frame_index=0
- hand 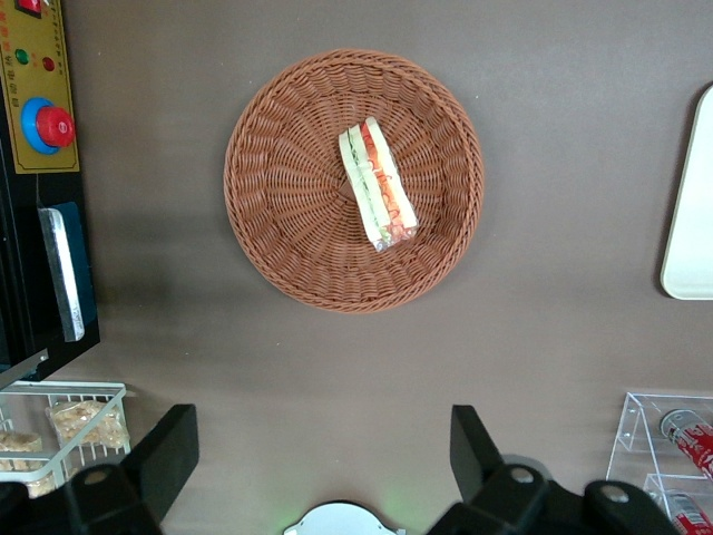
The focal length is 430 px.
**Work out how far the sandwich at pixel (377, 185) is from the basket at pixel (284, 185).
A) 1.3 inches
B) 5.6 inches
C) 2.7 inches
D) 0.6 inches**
B) 5.6 inches

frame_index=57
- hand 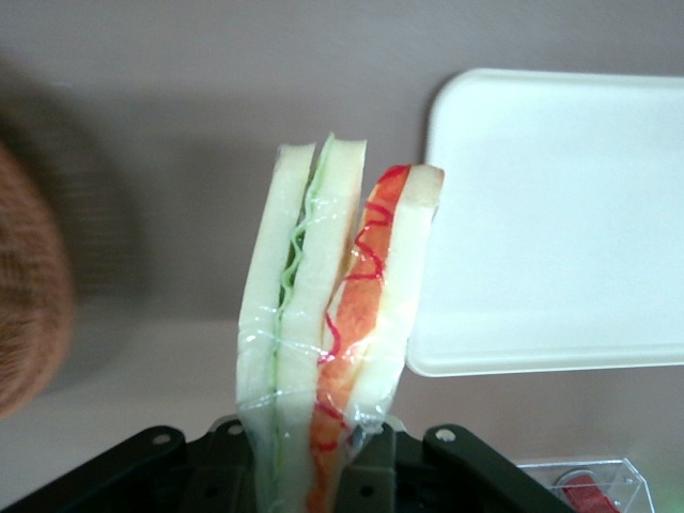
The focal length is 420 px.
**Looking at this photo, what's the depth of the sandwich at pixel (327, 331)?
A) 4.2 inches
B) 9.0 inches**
A) 4.2 inches

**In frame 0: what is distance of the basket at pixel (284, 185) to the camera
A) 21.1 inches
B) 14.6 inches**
A) 21.1 inches

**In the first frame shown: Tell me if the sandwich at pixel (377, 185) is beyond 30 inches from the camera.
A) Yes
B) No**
B) No

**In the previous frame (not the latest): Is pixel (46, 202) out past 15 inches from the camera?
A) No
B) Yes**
B) Yes

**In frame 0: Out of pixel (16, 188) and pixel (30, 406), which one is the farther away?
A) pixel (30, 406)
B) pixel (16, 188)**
A) pixel (30, 406)

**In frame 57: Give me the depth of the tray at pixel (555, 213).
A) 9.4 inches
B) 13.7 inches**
B) 13.7 inches

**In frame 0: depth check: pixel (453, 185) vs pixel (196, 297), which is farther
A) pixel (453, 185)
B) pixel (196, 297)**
B) pixel (196, 297)

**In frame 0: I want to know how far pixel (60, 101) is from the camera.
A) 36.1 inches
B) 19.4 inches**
B) 19.4 inches

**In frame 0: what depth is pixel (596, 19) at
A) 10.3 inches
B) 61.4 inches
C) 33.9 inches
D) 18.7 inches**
D) 18.7 inches

